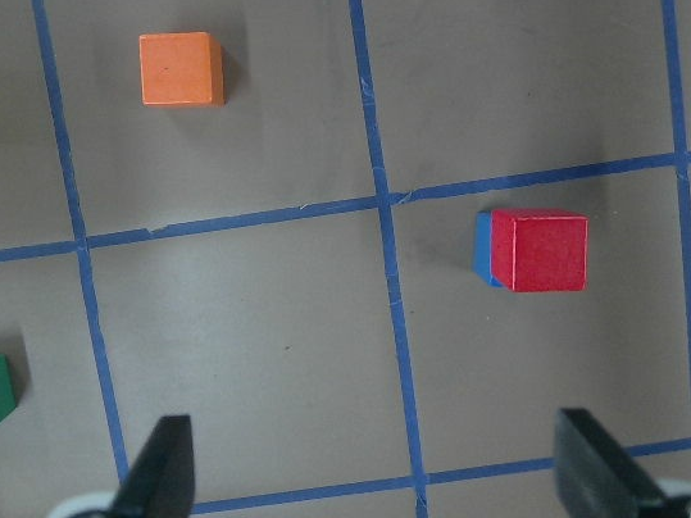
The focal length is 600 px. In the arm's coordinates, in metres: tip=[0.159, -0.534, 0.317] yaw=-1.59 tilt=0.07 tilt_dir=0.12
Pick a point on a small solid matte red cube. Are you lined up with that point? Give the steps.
Small solid matte red cube: at (537, 242)
Spot straight below the gripper: (345, 263)
Offset right in the picture ≈ 0.122 m
Offset up in the picture ≈ 0.023 m
Picture right, in the arm's axes = (cos(yaw), sin(yaw)) = (cos(-1.59), sin(-1.59)) = (-0.019, -1.000)
Picture up, in the arm's axes = (-sin(yaw), cos(yaw)) = (1.000, -0.019)
Move = offset right × picture right + offset up × picture up = 0.122 × (-0.019, -1.000) + 0.023 × (1.000, -0.019) = (0.021, -0.122) m
Target = tip + move = (0.159, -0.534) + (0.021, -0.122) = (0.180, -0.656) m
Length of the move = √(0.021² + (-0.122)²) = 0.124 m
Lined up (within 0.02 m)? 0.124 ≥ 0.02, so no
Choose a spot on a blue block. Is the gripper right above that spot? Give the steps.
Blue block: at (483, 217)
Spot straight below the gripper: (345, 263)
Offset right in the picture ≈ 0.106 m
Offset up in the picture ≈ 0.036 m
Picture right, in the arm's axes = (cos(yaw), sin(yaw)) = (cos(-1.59), sin(-1.59)) = (-0.019, -1.000)
Picture up, in the arm's axes = (-sin(yaw), cos(yaw)) = (1.000, -0.019)
Move = offset right × picture right + offset up × picture up = 0.106 × (-0.019, -1.000) + 0.036 × (1.000, -0.019) = (0.034, -0.107) m
Target = tip + move = (0.159, -0.534) + (0.034, -0.107) = (0.193, -0.641) m
Length of the move = √(0.034² + (-0.107)²) = 0.112 m
Lined up (within 0.02 m)? 0.112 ≥ 0.02, so no
